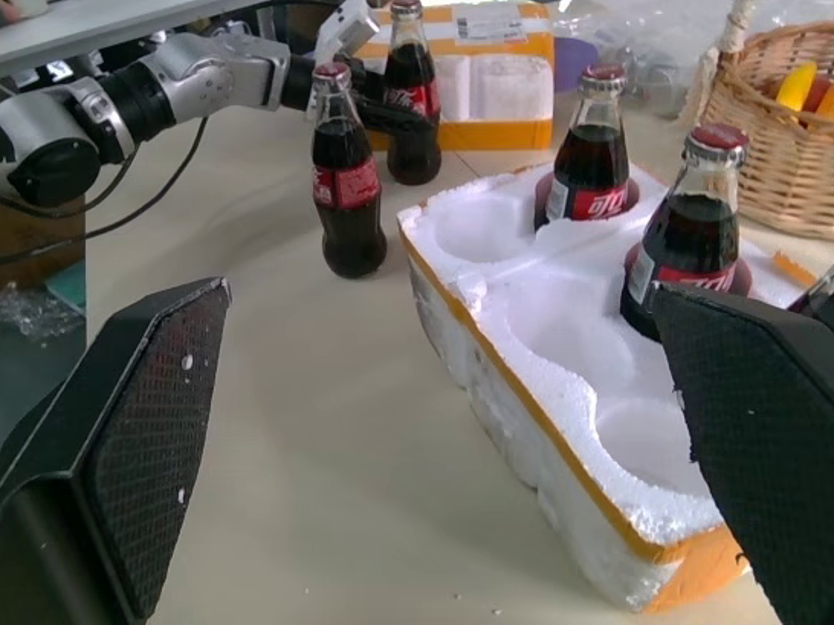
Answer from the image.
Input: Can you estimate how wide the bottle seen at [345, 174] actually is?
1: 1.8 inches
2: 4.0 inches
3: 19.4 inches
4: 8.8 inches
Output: 1
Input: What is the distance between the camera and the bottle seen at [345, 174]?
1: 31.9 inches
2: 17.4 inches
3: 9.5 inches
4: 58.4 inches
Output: 2
